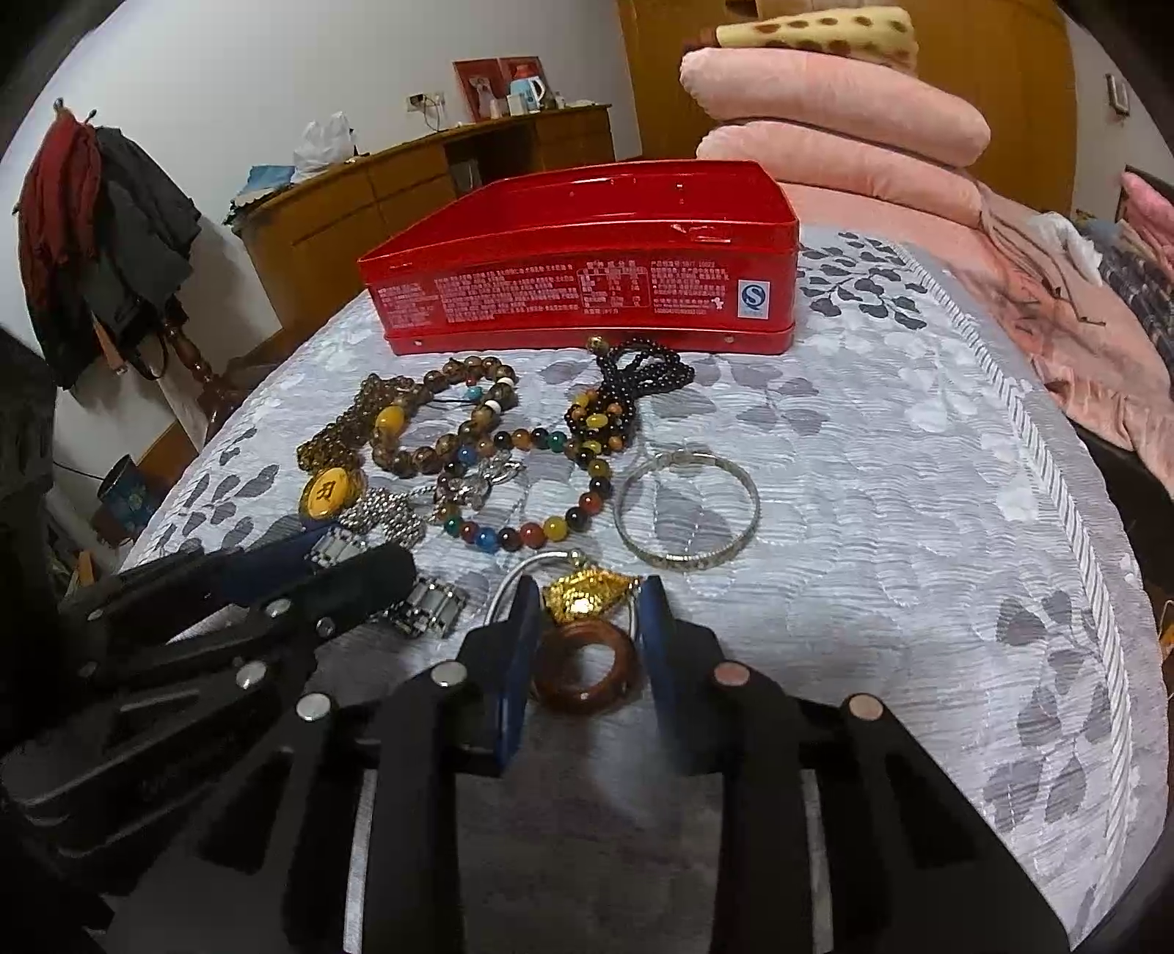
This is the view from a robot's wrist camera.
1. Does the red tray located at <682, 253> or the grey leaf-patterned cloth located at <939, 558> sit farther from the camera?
The red tray.
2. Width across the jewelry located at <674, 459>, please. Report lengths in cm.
5.0cm.
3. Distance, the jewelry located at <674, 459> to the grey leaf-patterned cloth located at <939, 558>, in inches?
4.2in.
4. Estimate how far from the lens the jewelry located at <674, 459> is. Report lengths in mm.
167mm.
